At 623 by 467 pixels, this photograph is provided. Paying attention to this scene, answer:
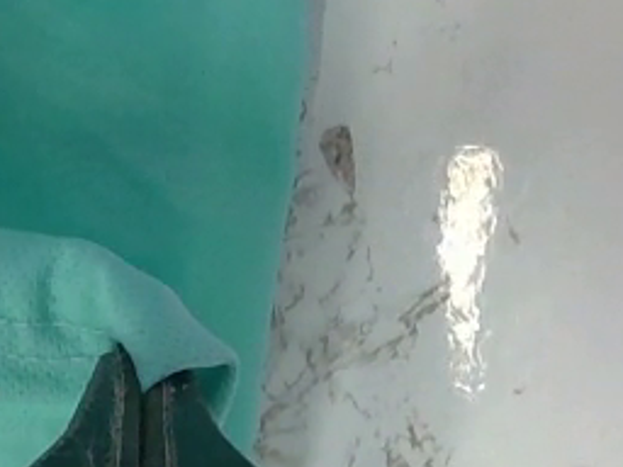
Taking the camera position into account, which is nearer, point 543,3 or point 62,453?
point 62,453

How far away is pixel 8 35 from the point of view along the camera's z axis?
200mm

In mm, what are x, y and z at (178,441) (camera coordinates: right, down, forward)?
(-15, 23, 105)

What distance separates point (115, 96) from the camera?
0.671 ft

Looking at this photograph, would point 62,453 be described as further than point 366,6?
No

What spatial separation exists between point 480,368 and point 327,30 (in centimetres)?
8.4

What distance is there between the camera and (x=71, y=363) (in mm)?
149

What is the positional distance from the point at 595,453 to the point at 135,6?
0.477ft

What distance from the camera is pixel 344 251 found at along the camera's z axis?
22.0 cm

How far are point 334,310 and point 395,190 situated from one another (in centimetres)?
3.1

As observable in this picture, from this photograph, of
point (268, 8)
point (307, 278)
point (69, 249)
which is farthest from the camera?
point (307, 278)

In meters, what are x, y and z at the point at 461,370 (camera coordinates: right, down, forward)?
(0.033, 0.032, 0.226)

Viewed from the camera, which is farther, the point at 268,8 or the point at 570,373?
the point at 570,373

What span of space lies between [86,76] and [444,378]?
10.7 centimetres

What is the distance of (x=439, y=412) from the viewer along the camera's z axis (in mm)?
229

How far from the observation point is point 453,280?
8.69 inches

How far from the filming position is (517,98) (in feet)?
0.690

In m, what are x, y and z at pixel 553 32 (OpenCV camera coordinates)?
(0.049, -0.041, 0.207)

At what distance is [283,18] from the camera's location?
201mm

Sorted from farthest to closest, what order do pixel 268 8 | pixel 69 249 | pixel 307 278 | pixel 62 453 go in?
pixel 307 278 → pixel 268 8 → pixel 69 249 → pixel 62 453

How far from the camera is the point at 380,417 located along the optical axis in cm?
23.0

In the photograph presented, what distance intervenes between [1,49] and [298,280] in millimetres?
85

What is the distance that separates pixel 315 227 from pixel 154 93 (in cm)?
4.7
